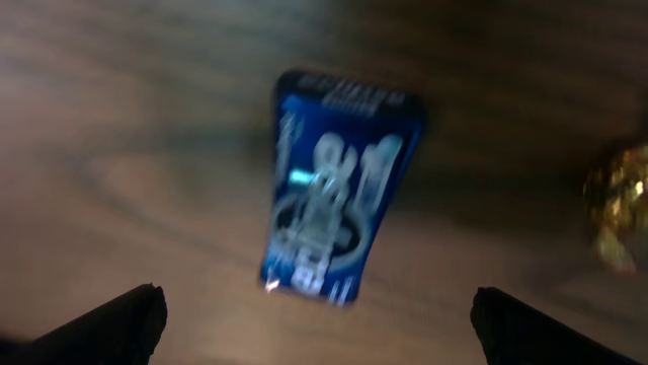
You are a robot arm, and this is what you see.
> Between the surface at (17, 317) and the surface at (326, 92), what's closest to the camera?
surface at (326, 92)
> the depth at the blue candy packet at pixel (339, 188)? (Unit: cm)
9.1
> What distance separates the surface at (497, 334) from the camera? (Unit: cm)
8.8
> What is the distance between the camera and the surface at (98, 67)? (Unit: cm)
10.7
> If I'm looking through this camera, how far away is the surface at (62, 193)? (Unit: cm)
14.2
> From where this photo was taken, how far away is the surface at (102, 278)? (Unit: cm)
17.2
> Less than 30 cm from the camera: is that where the surface at (401, 281) is?
yes
